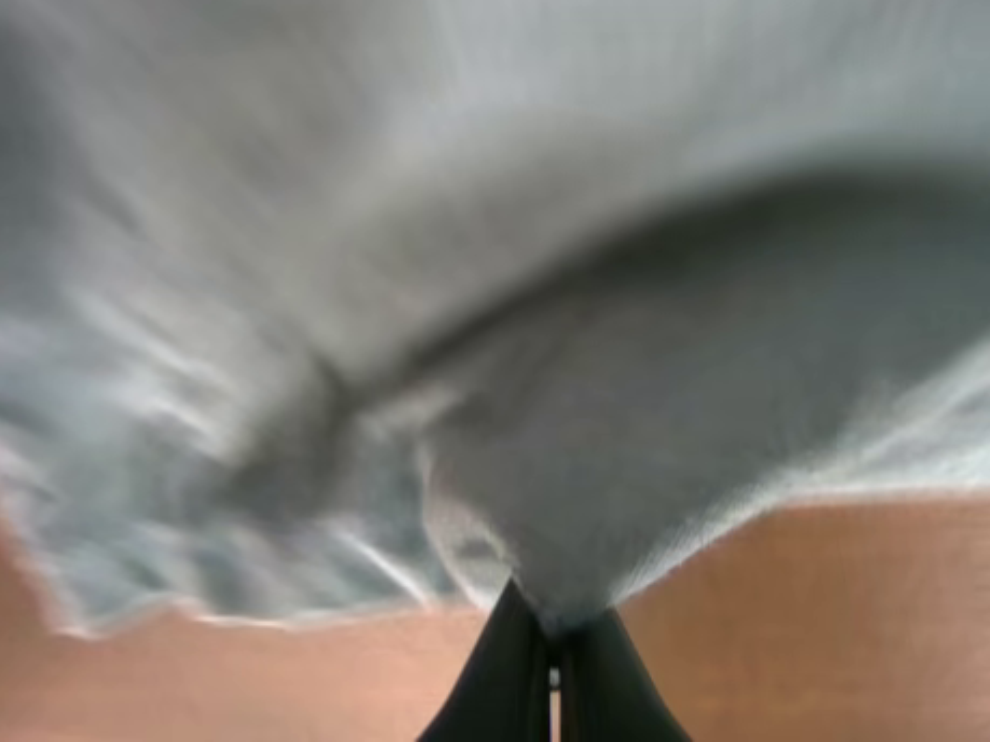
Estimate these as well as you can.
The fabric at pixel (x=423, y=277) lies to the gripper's left.
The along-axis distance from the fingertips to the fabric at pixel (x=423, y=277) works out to 47mm.
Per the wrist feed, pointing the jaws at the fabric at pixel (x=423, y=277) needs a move up.
